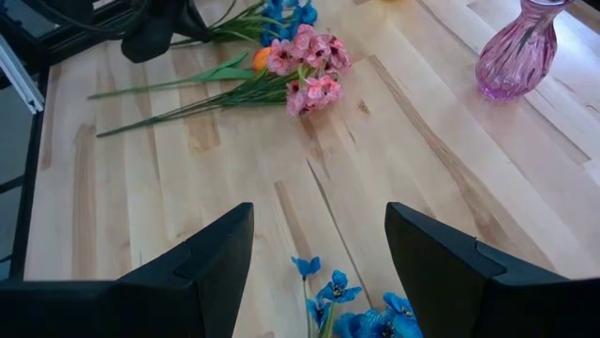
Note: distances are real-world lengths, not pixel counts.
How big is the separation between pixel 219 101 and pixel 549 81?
1.227 ft

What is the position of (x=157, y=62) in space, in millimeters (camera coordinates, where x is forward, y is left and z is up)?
(482, 223, 164)

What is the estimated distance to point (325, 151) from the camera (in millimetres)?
336

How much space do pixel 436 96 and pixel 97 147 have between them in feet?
1.462

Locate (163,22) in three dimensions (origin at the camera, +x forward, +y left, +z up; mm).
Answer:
(363, 161, 172)

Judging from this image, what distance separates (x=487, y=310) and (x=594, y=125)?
1.082 ft

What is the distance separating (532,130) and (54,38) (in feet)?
2.470

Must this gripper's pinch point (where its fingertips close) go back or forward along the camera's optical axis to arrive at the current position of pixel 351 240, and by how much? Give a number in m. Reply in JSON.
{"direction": "forward", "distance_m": 0.178}

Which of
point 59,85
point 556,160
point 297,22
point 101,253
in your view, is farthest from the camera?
point 59,85

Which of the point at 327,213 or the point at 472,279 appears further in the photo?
the point at 327,213

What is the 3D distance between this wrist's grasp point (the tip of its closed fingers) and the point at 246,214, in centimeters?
3.1

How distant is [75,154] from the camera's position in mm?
431

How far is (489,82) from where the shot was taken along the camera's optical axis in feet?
0.971

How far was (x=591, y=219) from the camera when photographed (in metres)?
0.248

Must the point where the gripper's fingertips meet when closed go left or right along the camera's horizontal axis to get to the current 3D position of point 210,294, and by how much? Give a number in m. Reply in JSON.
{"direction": "left", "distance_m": 0.029}

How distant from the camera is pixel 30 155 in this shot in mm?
454

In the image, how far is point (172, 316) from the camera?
4.8 cm

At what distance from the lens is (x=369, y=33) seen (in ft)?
1.314

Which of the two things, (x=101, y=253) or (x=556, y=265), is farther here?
(x=101, y=253)

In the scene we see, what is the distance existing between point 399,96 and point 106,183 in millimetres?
380

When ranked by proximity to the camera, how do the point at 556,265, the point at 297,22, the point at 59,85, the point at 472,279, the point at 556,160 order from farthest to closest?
the point at 59,85 > the point at 297,22 > the point at 556,160 > the point at 556,265 > the point at 472,279

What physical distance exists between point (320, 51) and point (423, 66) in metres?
0.129

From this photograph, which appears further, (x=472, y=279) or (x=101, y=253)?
(x=101, y=253)

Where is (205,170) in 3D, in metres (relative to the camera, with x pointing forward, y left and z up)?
(0.363, 0.110, -0.005)

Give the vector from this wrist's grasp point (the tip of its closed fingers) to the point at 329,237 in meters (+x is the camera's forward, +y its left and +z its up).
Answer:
(0.184, -0.019, -0.050)

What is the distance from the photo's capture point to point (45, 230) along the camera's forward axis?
0.381m

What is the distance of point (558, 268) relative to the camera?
23.9 centimetres
